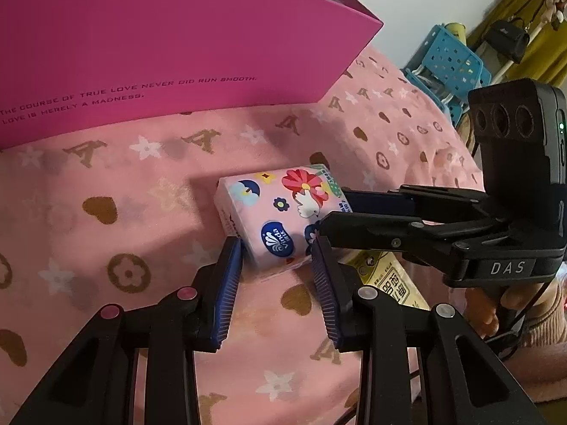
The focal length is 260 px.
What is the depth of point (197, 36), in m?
0.12
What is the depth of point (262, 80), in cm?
18.5
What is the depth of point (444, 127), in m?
0.39
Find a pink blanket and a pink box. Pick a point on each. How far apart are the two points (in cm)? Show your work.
Pink blanket: at (59, 227), depth ≈ 9.8 cm
Pink box: at (276, 210), depth ≈ 13.0 cm
Offset in the image plane ≈ 11.0 cm
Depth offset = 13.0 - 9.8 = 3.2 cm
Total distance = √(offset in the image plane² + depth offset²) = √(11.0² + 3.2²) = 11.5 cm
